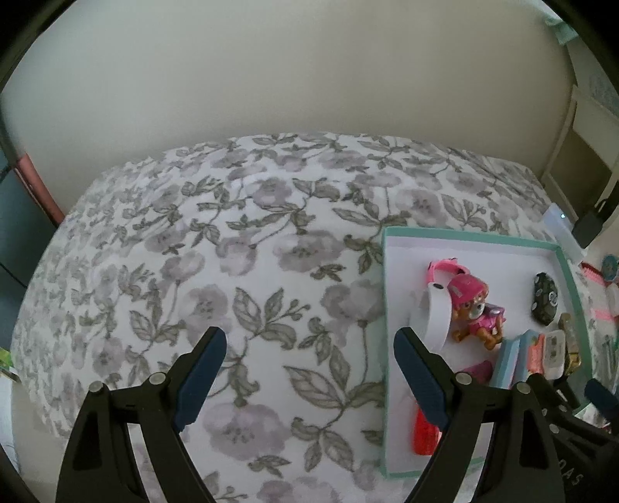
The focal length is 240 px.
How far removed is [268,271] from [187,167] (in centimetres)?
33.4

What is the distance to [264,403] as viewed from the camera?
0.597ft

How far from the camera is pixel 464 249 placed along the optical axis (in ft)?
0.79

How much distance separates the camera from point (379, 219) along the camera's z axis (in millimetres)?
282

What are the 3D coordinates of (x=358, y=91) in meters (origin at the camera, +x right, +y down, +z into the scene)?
(0.099, -0.346, 0.372)

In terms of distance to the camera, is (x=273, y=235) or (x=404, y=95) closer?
(x=273, y=235)

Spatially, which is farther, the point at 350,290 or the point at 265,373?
the point at 350,290

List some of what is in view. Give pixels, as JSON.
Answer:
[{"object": "tray", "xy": [384, 310]}]

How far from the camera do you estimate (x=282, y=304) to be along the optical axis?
0.23 meters

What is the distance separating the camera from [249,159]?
0.39 meters

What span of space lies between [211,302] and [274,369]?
0.335 feet

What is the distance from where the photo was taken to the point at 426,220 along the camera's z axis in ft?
0.89

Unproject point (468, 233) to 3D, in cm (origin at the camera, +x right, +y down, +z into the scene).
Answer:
(18.1, -3.7, 22.4)

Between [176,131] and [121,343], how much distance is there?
52.8 centimetres

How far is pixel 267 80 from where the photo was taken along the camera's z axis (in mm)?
374

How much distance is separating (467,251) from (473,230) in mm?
51

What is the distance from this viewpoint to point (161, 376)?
68mm

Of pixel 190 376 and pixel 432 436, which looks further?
pixel 432 436
